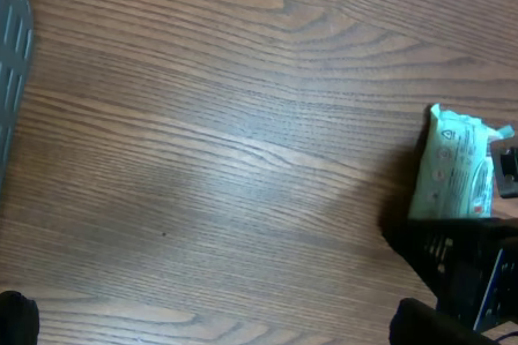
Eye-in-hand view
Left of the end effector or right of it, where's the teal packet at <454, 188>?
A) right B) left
A
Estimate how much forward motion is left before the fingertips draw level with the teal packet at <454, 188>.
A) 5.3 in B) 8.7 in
B
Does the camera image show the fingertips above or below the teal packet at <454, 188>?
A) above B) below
B
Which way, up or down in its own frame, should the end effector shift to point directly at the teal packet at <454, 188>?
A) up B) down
B
